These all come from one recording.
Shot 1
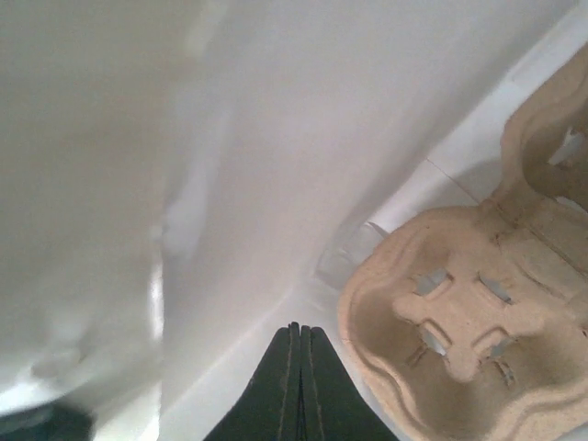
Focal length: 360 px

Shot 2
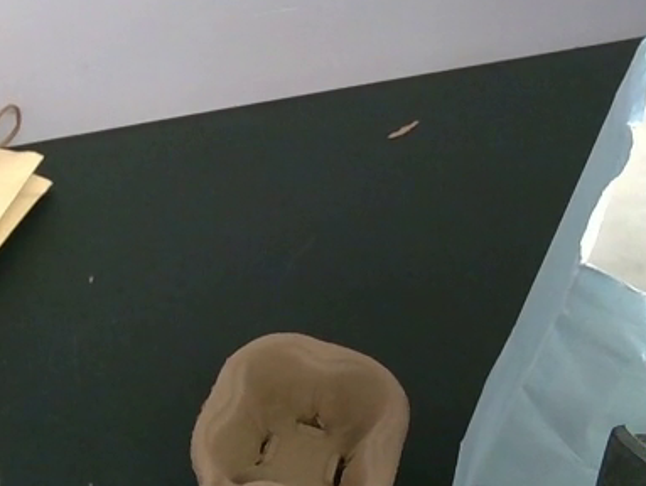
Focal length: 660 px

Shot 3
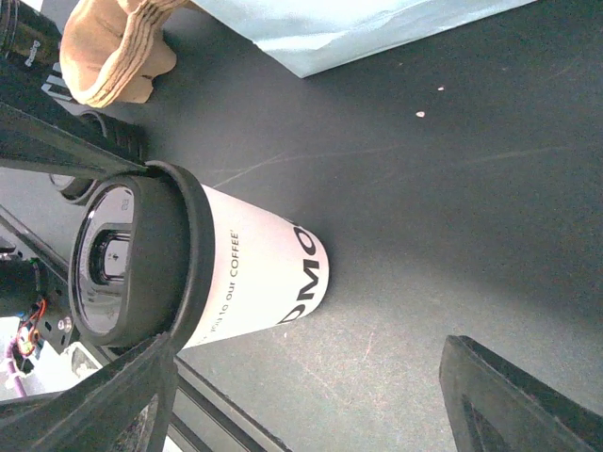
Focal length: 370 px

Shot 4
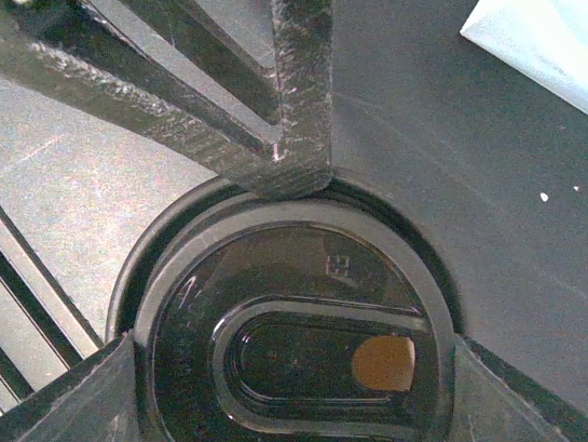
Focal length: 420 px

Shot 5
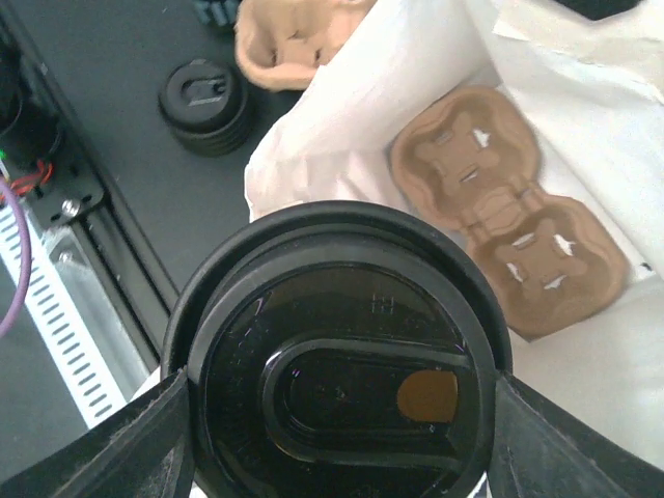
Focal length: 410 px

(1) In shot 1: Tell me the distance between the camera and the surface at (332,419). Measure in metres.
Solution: 0.056 metres
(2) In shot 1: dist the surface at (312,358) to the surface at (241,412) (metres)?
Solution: 0.022 metres
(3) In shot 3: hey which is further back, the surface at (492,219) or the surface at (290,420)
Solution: The surface at (290,420)
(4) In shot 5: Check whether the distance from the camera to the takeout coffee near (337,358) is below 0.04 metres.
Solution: No
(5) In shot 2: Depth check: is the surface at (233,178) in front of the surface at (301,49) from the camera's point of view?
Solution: Yes
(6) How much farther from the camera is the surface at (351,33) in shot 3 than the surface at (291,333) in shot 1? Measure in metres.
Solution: 0.105 metres
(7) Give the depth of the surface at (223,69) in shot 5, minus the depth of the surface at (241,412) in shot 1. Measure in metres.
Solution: 0.325 metres
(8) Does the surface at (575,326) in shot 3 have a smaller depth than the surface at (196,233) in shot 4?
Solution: No
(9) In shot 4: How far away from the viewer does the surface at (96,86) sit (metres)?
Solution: 0.066 metres
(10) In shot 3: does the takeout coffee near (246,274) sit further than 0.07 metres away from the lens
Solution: Yes
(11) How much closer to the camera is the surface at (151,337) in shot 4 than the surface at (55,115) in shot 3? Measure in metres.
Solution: 0.037 metres
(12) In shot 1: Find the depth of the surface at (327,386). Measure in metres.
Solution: 0.065 metres
